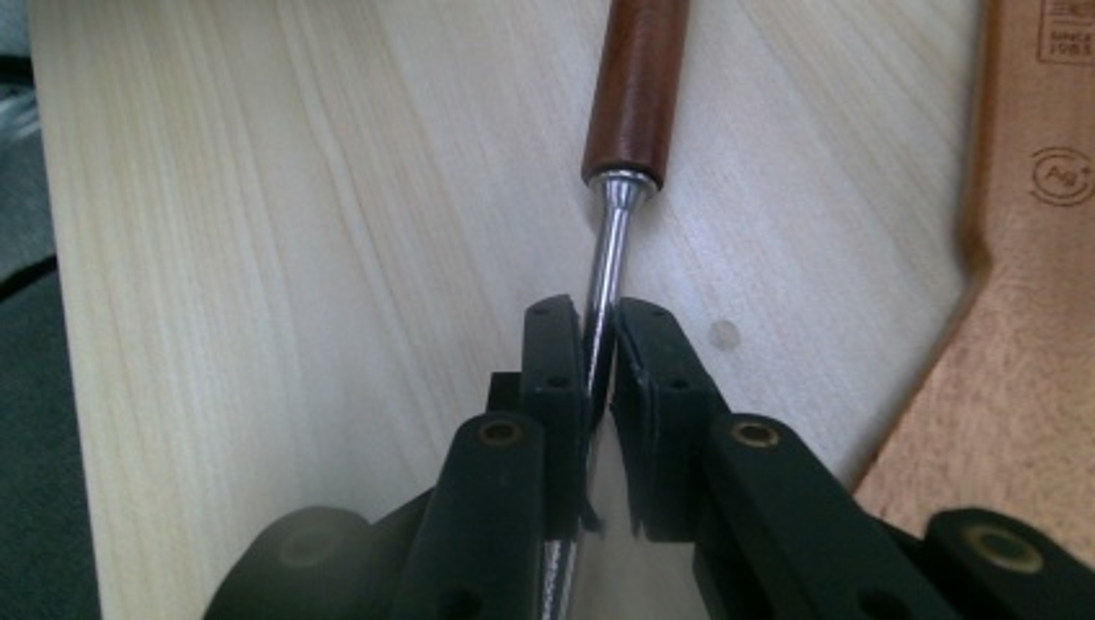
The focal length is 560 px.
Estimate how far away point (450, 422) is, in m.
0.12
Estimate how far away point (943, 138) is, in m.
0.12
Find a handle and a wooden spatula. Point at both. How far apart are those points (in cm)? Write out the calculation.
Handle: pixel (628, 135), depth ~ 11.3 cm
Wooden spatula: pixel (990, 445), depth ~ 9.5 cm
Offset in the image plane ~ 8.3 cm
Depth offset = 11.3 - 9.5 = 1.8 cm
Total distance = sqrt(offset in the image plane**2 + depth offset**2) = sqrt(8.3**2 + 1.8**2) = 8.5 cm
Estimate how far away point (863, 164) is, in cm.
11.7
